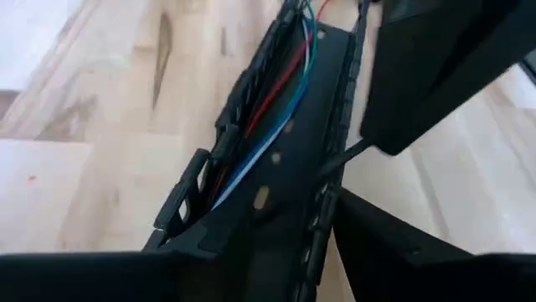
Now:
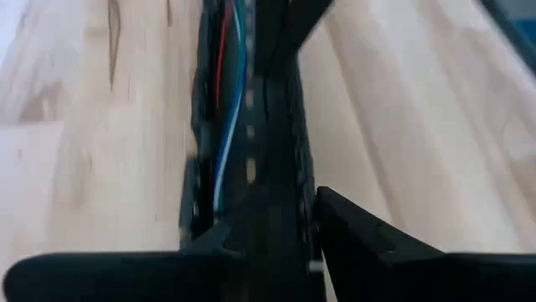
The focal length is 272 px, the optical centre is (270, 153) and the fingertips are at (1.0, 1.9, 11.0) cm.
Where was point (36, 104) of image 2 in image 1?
[63, 120]
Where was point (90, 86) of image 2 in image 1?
[129, 108]
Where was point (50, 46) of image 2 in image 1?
[93, 55]
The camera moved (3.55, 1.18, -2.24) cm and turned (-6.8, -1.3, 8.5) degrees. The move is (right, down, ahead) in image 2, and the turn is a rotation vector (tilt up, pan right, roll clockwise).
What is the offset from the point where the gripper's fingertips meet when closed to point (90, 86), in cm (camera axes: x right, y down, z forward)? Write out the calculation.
In image 1: (129, 108)
Lens distortion: small
With the camera's turn undone = (129, 108) rotated by (6.8, 1.3, -8.5) degrees = (126, 96)
Shift in x = 126 - 90 = 36 px
Pixels from centre = 126 - 270 = -144 px
Depth = (focal length * move right - pixels from centre * move ahead) / shift = (272 * 3.55 - (-144) * (-2.24)) / 36 = (965.6 - 322.56) / 36 = 643.04 / 36 = 17.9 cm
Right of the camera ≈ -12.0 cm
Down from the camera ≈ -4.5 cm
From the fingertips = (right, down, depth) - fingertips = (-12.0, -4.5, 17.9) - (1.0, 1.9, 11.0) = (-13.0, -6.4, 6.9) cm
Between the fingers? no
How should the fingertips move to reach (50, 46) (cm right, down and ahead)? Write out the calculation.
In image 1: (93, 55)
Lens distortion: small
With the camera's turn undone = (93, 55) rotated by (6.8, 1.3, -8.5) degrees = (79, 47)
Shift in x = 79 - 50 = 29 px
Pixels from centre = 79 - 270 = -191 px
Depth = (focal length * move right - pixels from centre * move ahead) / shift = (272 * 3.55 - (-191) * (-2.24)) / 29 = (965.6 - 427.84) / 29 = 537.76 / 29 = 18.5 cm
Right of the camera ≈ -15.1 cm
Down from the camera ≈ -7.4 cm
From the fingertips = (right, down, depth) - fingertips = (-15.1, -7.4, 18.5) - (1.0, 1.9, 11.0) = (-16.1, -9.3, 7.5) cm
Between the fingers? no
